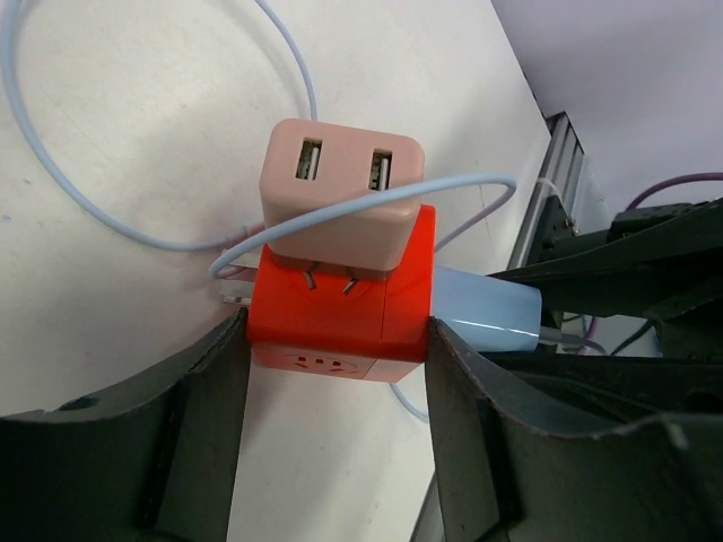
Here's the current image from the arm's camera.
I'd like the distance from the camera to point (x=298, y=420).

I'd say 19.9 cm.

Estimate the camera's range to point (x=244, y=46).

21.6 cm or so.

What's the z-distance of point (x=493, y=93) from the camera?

Somewhere near 43.6 cm.

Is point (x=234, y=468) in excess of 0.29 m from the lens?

No.

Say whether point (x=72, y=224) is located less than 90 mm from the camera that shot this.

No.

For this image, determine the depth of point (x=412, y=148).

It's roughly 11.2 cm from the lens.

